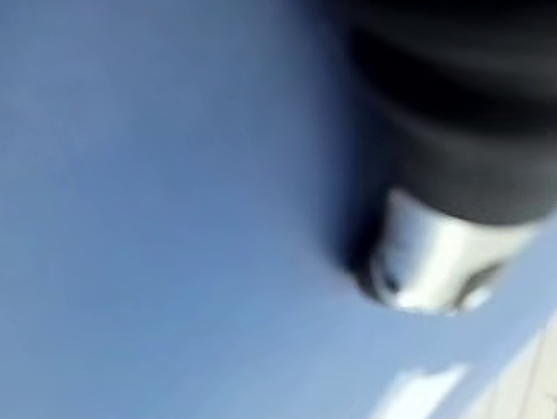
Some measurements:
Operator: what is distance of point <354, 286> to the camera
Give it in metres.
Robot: Approximately 0.10m.
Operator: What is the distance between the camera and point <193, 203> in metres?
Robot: Approximately 0.07m.
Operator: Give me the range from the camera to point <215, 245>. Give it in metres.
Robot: Approximately 0.08m.
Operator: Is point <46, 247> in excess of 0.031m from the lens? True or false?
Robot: True.
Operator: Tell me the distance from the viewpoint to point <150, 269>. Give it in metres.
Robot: Approximately 0.08m.
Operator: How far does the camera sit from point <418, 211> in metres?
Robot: Approximately 0.08m.
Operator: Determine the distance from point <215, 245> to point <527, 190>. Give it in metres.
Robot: Approximately 0.05m.
